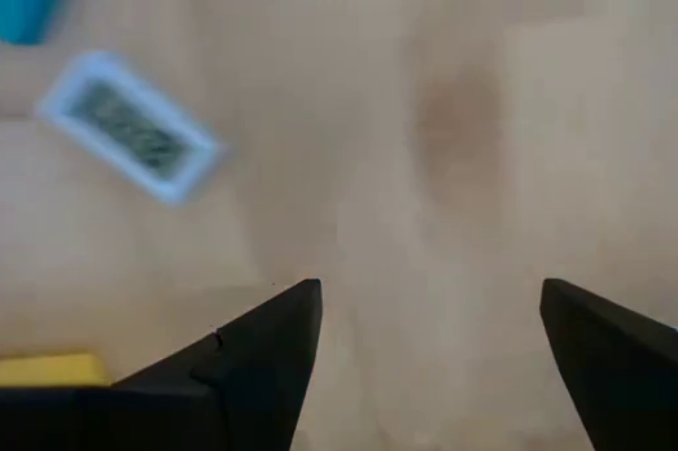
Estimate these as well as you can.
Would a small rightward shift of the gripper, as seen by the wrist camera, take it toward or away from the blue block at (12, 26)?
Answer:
Away from
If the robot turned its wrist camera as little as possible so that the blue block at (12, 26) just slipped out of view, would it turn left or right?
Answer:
Right
